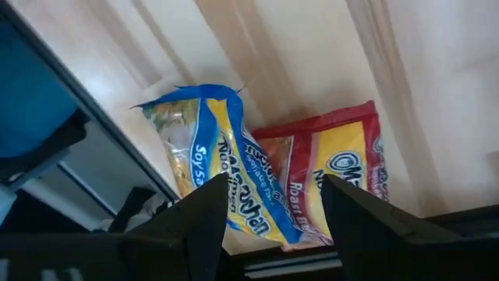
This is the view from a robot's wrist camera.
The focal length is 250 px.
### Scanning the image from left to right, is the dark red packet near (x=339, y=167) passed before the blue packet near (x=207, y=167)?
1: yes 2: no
2: no

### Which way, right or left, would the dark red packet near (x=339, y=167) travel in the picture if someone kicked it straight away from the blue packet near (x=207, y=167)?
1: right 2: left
1: right

